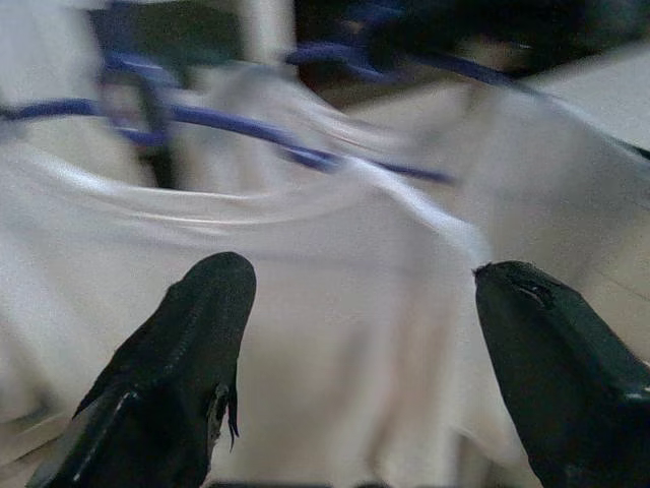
**camera to the spot at pixel 509,280 distance pls
I need it in centimeters. Return JSON.**
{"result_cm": 8.0}

**I need to know which is nearer the camera, the spot at pixel 215,383 or the spot at pixel 293,207. Return JSON.**
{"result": "spot at pixel 215,383"}

**Distance, the spot at pixel 215,383 to the spot at pixel 259,232 (centimeters)? Return JSON.**
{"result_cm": 16.0}

**What depth does the camera see the spot at pixel 182,205 at (centimeters)? Return JSON.**
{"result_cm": 22.6}

**Would the spot at pixel 10,236 be farther from the viewpoint than the spot at pixel 515,317? Return JSON.**
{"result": true}

**Distance of the spot at pixel 293,207 relative to the spot at pixel 509,280 (centimeters)? Return JSON.**
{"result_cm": 15.5}

**Kindly provide the distance between the spot at pixel 182,205 and the spot at pixel 515,317. I need it in centimeters. Return JSON.**
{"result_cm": 19.0}

**Is the spot at pixel 259,232 out past 48 cm from the camera? Return JSON.**
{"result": false}

